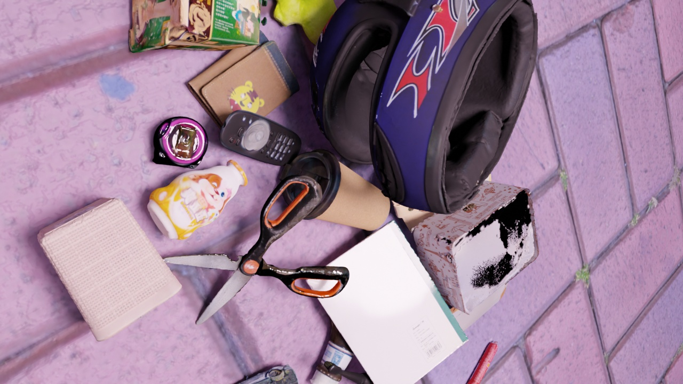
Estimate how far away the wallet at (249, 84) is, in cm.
59.2
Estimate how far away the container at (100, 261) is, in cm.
48.9
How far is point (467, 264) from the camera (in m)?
0.710
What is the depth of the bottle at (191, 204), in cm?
55.0
